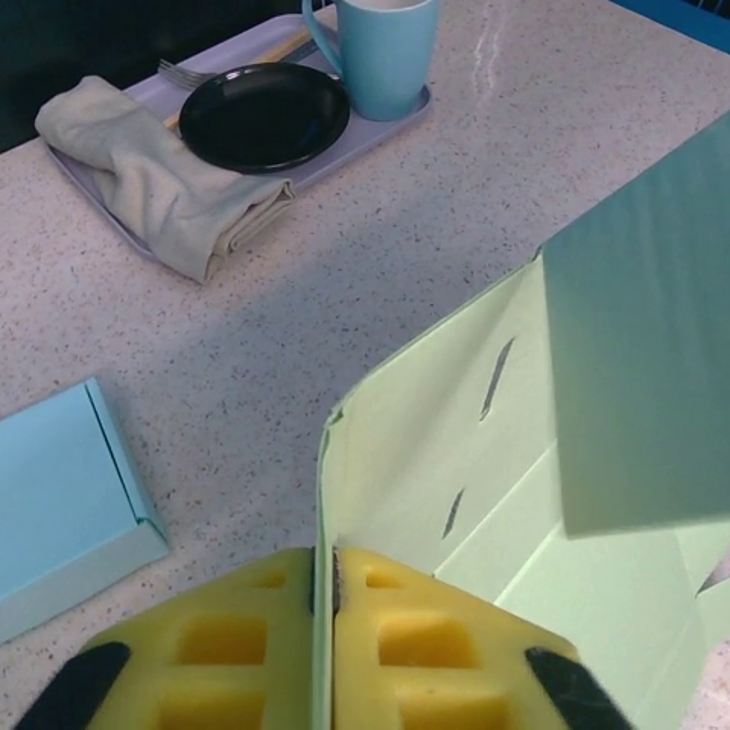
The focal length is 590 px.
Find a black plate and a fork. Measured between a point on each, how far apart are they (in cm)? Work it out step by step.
Black plate: pixel (262, 114), depth: about 53.1 cm
Fork: pixel (183, 75), depth: about 56.9 cm
Offset in the image plane: about 9.7 cm
Depth offset = 56.9 - 53.1 = 3.8 cm
Distance = sqrt(offset in the image plane^2 + depth offset^2) = sqrt(9.7^2 + 3.8^2) = 10.4 cm
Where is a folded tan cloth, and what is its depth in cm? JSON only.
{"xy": [158, 168], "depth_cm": 44.0}
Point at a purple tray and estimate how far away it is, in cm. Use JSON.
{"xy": [345, 140], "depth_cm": 51.7}
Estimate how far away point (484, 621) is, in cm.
6.7
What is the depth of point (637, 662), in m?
0.253
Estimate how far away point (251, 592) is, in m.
0.074
